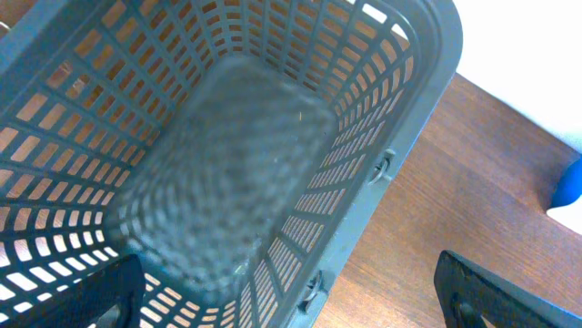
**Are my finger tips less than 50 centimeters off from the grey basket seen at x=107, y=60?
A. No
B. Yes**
B

